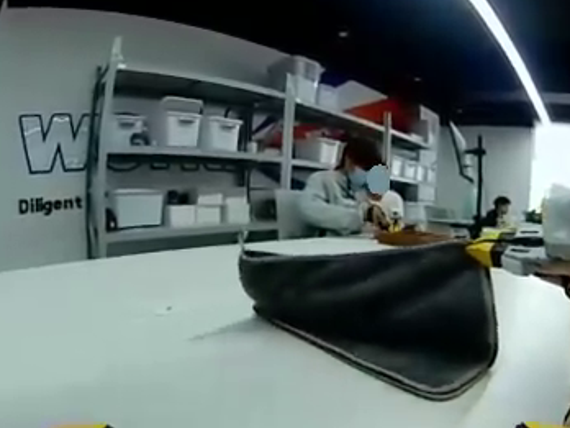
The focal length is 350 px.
Please determine how far apart the spot at pixel column 520, row 151 and the spot at pixel column 63, row 148 are. [m] About 6.62 meters
Quick one: depth of the spot at pixel column 520, row 151 in m? About 5.20 meters
Report the depth value at the spot at pixel column 74, row 58. [m] About 2.20 meters
how far away is the spot at pixel column 511, row 141 from the spot at pixel column 74, row 58
[m] About 6.55 meters
Depth reading at the spot at pixel column 271, row 143 in m? About 3.49 meters
How far is the spot at pixel column 76, row 127 from where the picture was taken in m? About 2.30 meters
Distance of the spot at pixel column 461, row 320 from the lens in m? About 0.40 meters
Can you tell if the spot at pixel column 63, row 148 is more than 5 meters away from the camera? No
